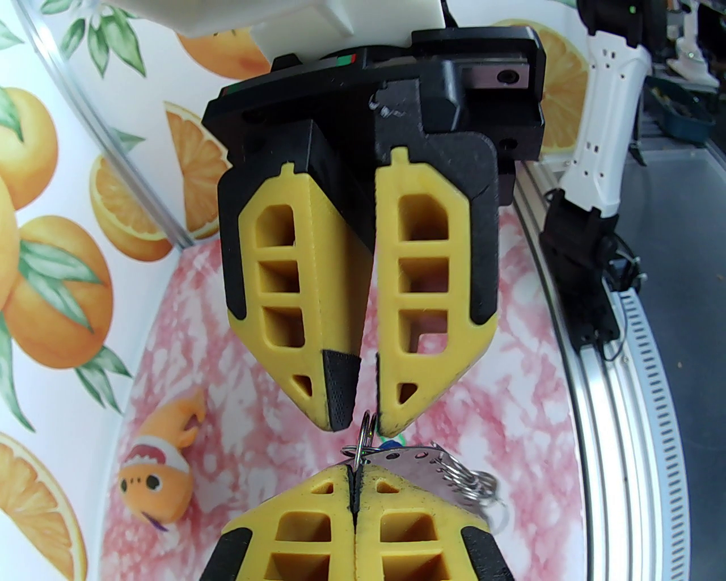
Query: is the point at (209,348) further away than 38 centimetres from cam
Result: yes
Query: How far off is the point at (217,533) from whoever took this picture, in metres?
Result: 0.397 metres
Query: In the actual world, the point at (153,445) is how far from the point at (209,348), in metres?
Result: 0.211 metres
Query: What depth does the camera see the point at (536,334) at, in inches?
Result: 17.2 inches
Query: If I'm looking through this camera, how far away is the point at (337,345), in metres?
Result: 0.092 metres
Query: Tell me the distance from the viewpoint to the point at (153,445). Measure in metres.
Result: 0.427 metres
